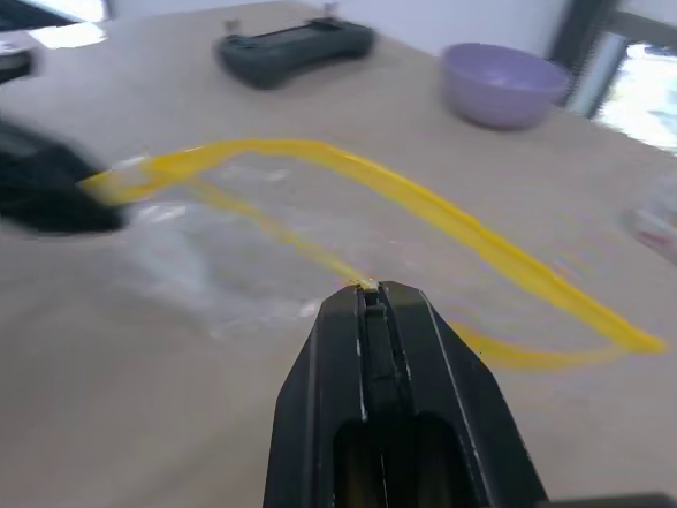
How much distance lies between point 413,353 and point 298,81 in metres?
0.447

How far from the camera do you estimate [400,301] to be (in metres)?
0.079

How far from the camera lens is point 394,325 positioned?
0.073 meters

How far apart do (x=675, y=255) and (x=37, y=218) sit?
401 mm

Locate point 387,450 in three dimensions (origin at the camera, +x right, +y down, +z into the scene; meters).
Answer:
(0.007, 0.027, 0.062)

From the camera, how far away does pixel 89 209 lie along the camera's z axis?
18.5cm

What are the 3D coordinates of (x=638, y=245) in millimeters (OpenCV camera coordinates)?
(228, -6, 346)

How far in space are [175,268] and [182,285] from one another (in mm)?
12

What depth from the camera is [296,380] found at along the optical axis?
6.9 cm

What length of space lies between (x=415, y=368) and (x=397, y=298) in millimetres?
17

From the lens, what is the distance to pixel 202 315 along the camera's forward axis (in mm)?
227

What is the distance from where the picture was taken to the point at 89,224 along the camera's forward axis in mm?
189

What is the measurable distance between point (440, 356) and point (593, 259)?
308 mm

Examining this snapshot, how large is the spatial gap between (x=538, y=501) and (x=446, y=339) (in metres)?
0.024

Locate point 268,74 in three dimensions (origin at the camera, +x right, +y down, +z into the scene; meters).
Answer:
(-0.070, -0.179, 0.451)

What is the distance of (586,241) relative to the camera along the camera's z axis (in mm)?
341

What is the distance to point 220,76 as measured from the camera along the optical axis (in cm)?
44.8

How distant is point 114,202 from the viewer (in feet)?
0.652

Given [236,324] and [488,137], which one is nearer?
[236,324]
